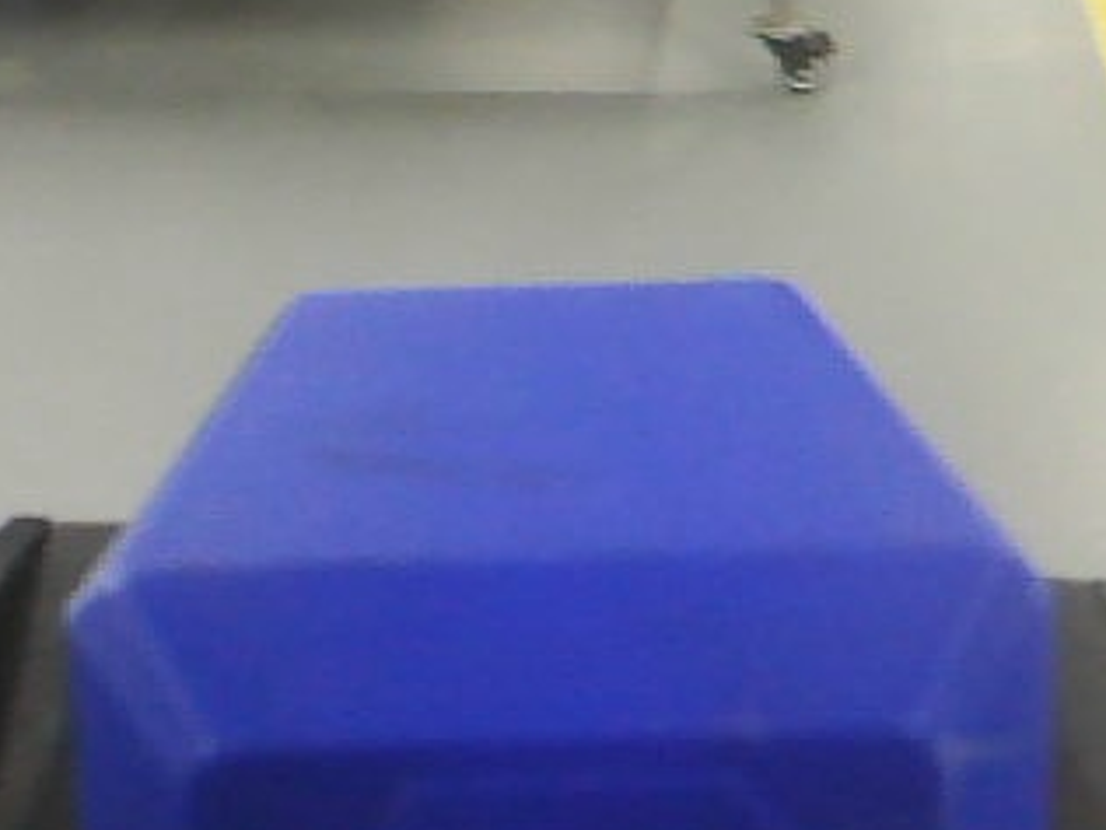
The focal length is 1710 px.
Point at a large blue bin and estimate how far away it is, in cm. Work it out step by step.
Location: (561, 674)
Endpoints: (78, 747), (1048, 747)
Size in pixels = 1048 - 78 = 970 px
True size ~ 4.4 cm
Depth = focal length * true size / size in pixels = 1710 * 4.4 / 970 = 7.8 cm
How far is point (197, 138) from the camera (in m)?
2.475
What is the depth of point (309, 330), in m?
0.110
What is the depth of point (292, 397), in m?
0.100
